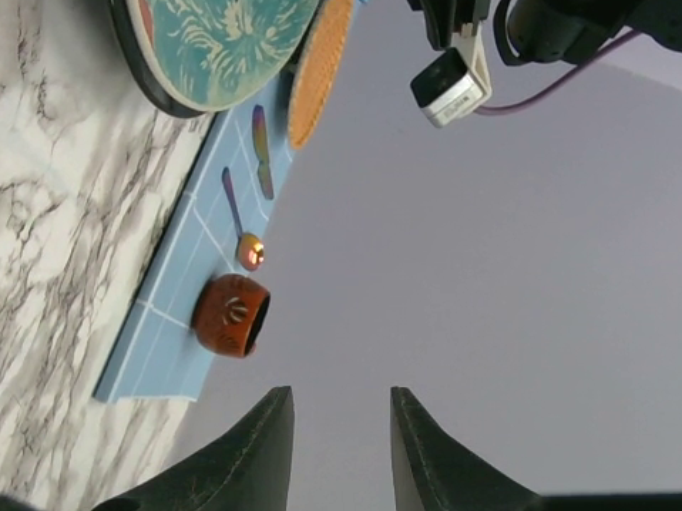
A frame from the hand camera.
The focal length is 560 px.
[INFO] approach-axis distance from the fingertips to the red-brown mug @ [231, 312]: 26.8 cm
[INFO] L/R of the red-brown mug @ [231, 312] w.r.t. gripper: left
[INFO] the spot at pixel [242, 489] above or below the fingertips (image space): below
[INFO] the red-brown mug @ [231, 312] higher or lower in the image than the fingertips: higher
